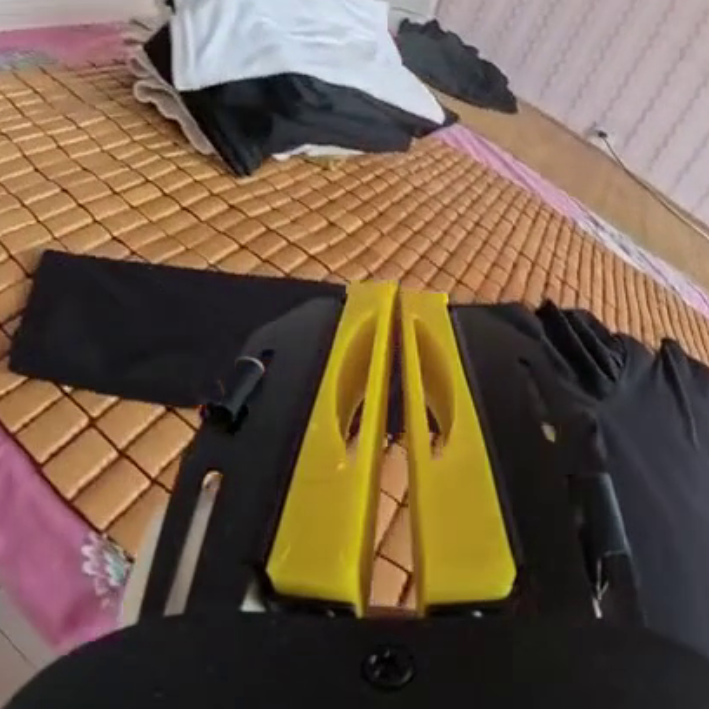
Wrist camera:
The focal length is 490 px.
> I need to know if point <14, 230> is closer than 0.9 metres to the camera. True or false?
true
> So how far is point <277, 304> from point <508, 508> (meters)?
Around 0.402 metres, point to point.
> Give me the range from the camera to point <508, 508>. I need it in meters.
Approximately 0.072 metres.
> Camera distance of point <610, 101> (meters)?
Depth: 1.722 metres.
